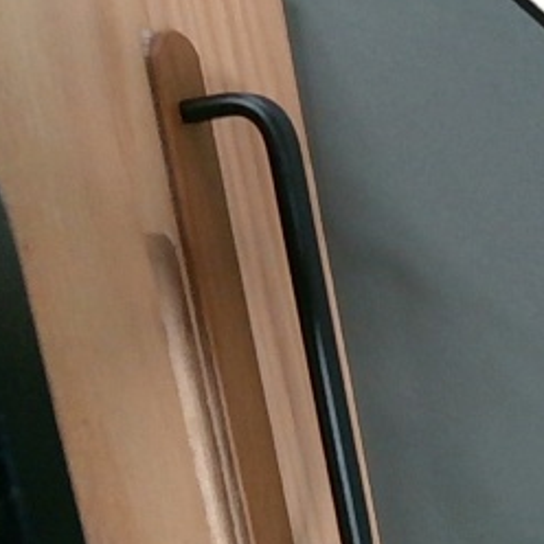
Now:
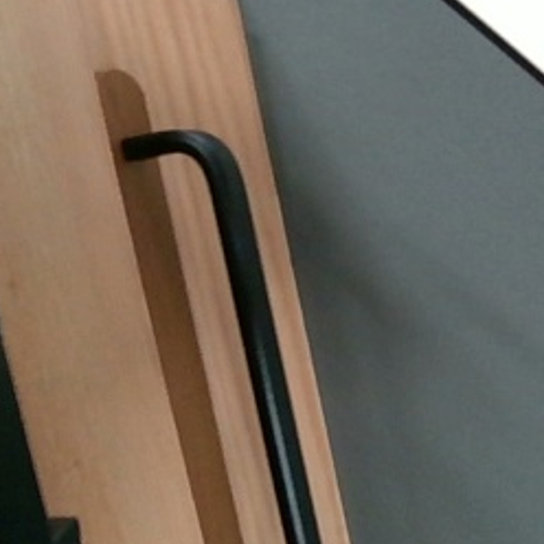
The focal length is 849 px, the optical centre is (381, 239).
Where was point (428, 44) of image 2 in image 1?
[468, 18]
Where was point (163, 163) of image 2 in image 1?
[217, 126]
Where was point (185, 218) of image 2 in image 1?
[234, 181]
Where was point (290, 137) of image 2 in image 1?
[326, 107]
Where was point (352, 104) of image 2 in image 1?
[389, 75]
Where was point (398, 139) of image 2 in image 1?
[434, 111]
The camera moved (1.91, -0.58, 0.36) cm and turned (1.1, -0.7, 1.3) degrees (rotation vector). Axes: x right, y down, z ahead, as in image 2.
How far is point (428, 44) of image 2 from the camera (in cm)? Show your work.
Match in image 1: (468, 18)
Lens distortion: small
Without the rotation = (468, 18) rotated by (-1.1, 0.7, -1.3) degrees = (473, 33)
Parallax in x = 473 - 428 = 45 px
Pixels from centre = 473 - 381 = 92 px
Depth = (focal length * move right - pixels from centre * move ahead) / parallax = (849 * 1.91 - 92 * 0.36) / 45 = (1621.59 - 33.12) / 45 = 1588.47 / 45 = 35.3 cm
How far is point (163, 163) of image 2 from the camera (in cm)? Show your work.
Match in image 1: (217, 126)
Lens distortion: small
Without the rotation = (217, 126) rotated by (-1.1, 0.7, -1.3) degrees = (226, 146)
Parallax in x = 226 - 163 = 63 px
Pixels from centre = 226 - 381 = -155 px
Depth = (focal length * move right - pixels from centre * move ahead) / parallax = (849 * 1.91 - (-155) * 0.36) / 63 = (1621.59 - (-55.8)) / 63 = 1677.39 / 63 = 26.6 cm
